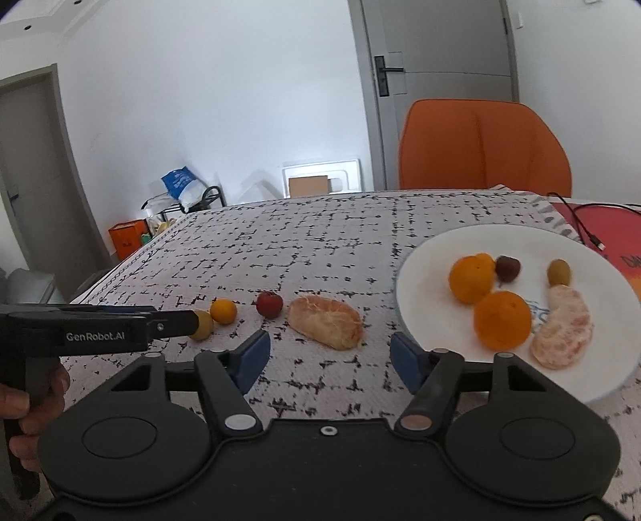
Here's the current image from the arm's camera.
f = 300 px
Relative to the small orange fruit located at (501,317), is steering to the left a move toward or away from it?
away from
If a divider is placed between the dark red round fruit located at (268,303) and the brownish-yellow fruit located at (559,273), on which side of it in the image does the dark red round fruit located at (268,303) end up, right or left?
left
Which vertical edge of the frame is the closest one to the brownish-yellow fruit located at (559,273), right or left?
right
